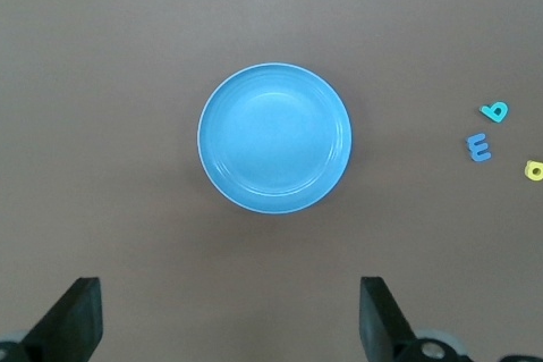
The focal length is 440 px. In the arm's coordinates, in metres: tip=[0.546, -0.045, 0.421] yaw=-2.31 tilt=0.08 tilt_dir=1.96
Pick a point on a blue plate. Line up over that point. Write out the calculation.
Blue plate: at (274, 139)
Going straight down, the gripper lands at: (263, 115)
Gap right in the picture ≈ 0.015 m
Gap up in the picture ≈ -0.033 m
Picture right, in the arm's axes = (cos(yaw), sin(yaw)) = (cos(-2.31), sin(-2.31)) = (-0.674, -0.739)
Picture up, in the arm's axes = (-sin(yaw), cos(yaw)) = (0.739, -0.674)
Move = gap right × picture right + gap up × picture up = 0.015 × (-0.674, -0.739) + (-0.033) × (0.739, -0.674) = (-0.034, 0.011) m
New position = tip + move = (0.546, -0.045) + (-0.034, 0.011) = (0.512, -0.034) m
Distance to move = √((-0.034)² + 0.011²) = 0.036 m
Lined up before the move (within 0.02 m)? 0.036 ≥ 0.02, so no
